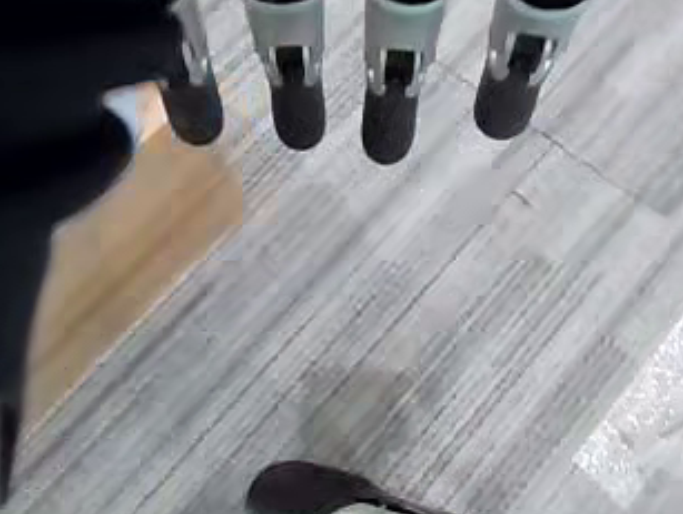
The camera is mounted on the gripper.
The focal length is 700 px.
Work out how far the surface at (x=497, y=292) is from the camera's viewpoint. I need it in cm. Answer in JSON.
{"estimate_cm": 65.3}

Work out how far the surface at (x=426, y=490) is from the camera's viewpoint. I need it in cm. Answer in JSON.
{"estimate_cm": 60.0}

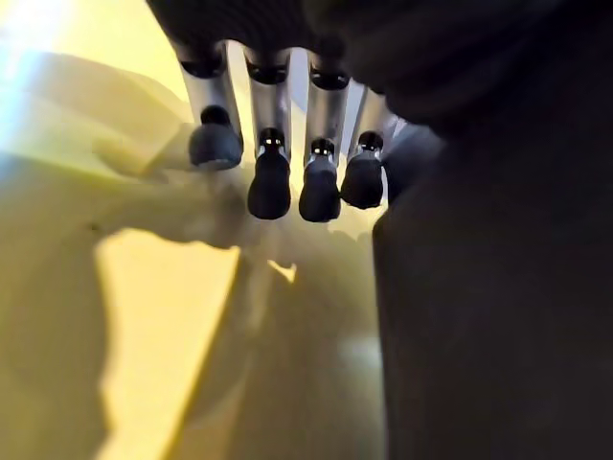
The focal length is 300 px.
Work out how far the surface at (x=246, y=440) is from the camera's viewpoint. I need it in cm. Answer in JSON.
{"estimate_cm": 6.3}

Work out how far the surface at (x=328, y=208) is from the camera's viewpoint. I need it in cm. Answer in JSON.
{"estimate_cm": 11.8}

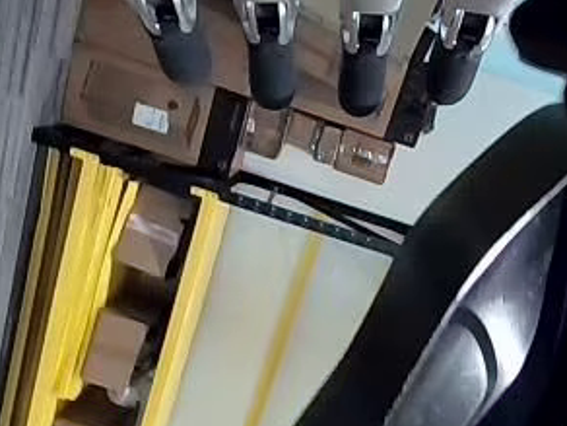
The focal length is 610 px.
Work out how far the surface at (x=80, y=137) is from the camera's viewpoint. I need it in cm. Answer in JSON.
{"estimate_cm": 183.4}

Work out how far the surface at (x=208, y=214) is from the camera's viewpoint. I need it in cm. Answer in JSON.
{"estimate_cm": 179.6}

